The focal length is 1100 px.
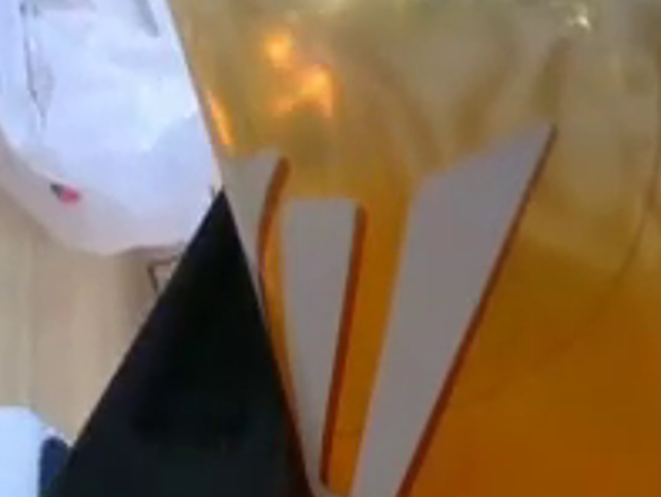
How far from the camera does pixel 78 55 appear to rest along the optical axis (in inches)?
18.85

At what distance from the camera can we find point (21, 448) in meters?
0.335

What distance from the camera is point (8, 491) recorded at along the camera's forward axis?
32.6cm

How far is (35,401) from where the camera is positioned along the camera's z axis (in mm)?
507

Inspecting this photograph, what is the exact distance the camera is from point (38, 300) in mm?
533
